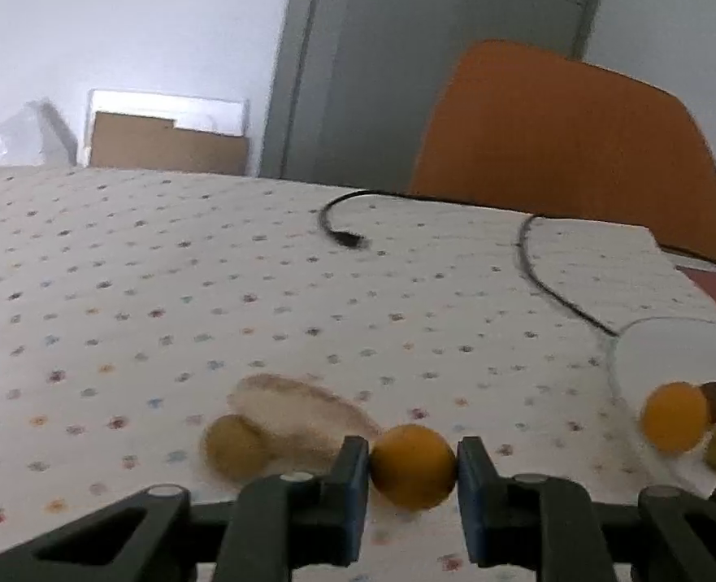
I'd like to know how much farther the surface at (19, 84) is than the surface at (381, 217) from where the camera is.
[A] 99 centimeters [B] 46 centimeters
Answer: A
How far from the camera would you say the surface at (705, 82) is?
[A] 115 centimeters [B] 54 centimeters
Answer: A
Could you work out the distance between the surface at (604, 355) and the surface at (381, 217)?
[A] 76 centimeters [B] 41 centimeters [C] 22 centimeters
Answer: C
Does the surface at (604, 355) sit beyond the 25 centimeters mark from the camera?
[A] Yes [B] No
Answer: A
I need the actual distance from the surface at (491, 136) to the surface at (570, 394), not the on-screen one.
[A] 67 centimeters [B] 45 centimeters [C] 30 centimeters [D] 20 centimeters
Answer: B
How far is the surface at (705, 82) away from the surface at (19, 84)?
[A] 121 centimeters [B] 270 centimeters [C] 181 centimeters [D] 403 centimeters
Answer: C
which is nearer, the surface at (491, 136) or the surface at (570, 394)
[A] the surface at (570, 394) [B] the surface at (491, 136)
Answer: A
